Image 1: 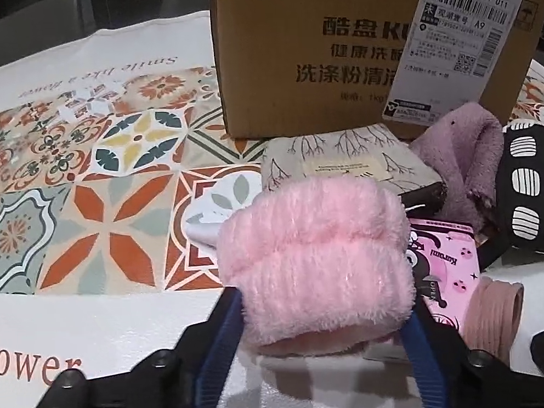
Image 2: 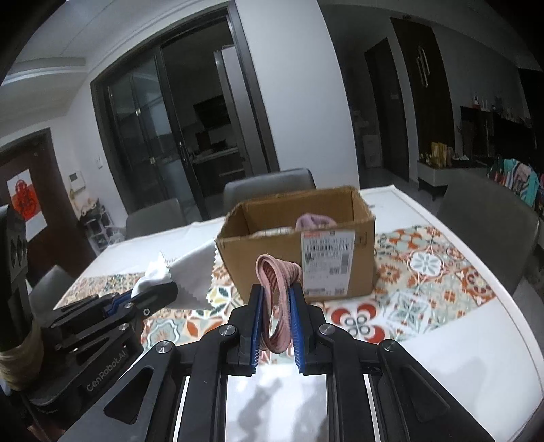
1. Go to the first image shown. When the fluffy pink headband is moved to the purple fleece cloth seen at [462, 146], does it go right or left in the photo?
right
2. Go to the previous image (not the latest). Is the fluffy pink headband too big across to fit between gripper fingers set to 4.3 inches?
no
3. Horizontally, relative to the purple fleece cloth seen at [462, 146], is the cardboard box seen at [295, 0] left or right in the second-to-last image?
left
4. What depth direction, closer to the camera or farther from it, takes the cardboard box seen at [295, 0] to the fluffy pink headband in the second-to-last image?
closer
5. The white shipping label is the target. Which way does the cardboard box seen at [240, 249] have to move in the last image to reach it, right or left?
right
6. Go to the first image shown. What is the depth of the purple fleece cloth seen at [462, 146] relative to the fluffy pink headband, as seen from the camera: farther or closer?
farther
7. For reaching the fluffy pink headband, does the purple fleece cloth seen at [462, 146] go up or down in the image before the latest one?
down
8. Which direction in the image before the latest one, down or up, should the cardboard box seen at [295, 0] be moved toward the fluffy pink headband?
down
